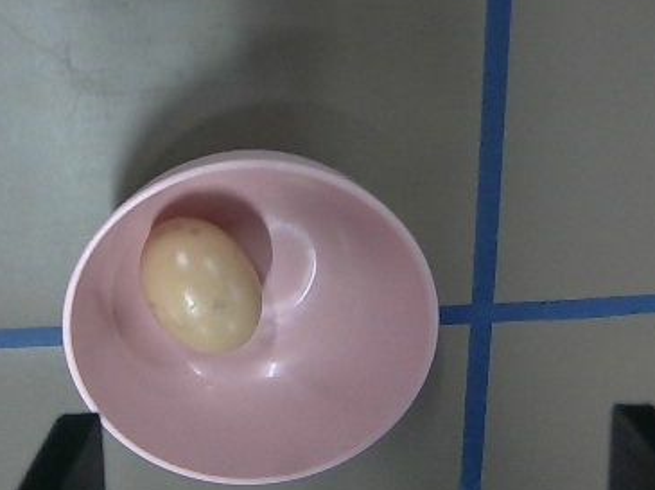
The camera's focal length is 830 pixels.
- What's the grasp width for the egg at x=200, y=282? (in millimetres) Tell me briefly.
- I'd say 55 millimeters.
